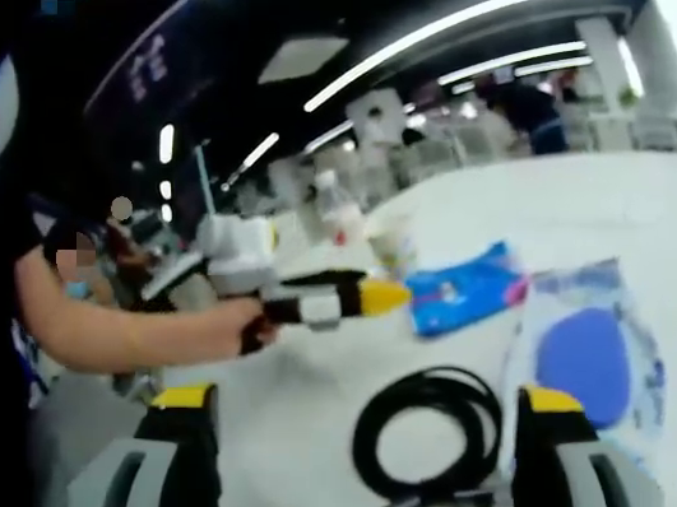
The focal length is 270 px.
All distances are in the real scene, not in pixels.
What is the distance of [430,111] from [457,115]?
0.357 metres

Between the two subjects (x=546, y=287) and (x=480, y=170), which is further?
(x=480, y=170)

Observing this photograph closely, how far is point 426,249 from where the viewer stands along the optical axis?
43.4 centimetres

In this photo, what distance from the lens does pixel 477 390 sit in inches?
6.07

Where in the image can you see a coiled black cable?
(434, 433)

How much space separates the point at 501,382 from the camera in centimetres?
15.6

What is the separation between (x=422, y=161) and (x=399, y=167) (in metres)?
0.669

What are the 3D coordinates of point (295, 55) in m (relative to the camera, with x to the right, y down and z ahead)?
(-0.563, -2.336, 2.544)

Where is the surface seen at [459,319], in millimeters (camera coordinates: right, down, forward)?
(115, 62, 235)

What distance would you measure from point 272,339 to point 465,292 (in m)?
0.209

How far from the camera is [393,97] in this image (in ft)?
12.953

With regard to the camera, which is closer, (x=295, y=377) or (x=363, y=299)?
(x=363, y=299)

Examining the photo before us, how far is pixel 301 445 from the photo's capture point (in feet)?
0.599

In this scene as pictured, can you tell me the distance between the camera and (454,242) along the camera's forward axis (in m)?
0.408

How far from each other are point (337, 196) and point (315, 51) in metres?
3.203

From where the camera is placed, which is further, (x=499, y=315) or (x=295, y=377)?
(x=295, y=377)

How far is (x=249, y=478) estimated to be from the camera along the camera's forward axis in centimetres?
16.1

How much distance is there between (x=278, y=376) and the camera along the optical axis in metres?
0.285
